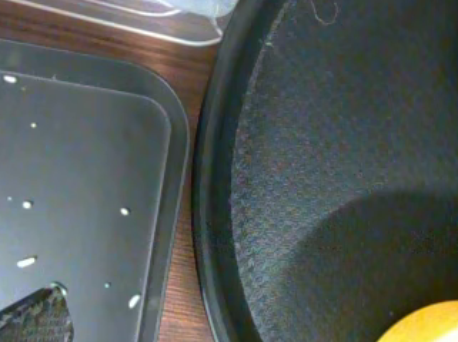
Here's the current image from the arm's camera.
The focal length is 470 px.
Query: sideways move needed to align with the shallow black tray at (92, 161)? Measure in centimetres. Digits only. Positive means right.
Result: -8.5
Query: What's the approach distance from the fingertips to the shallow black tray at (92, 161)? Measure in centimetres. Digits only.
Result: 9.8
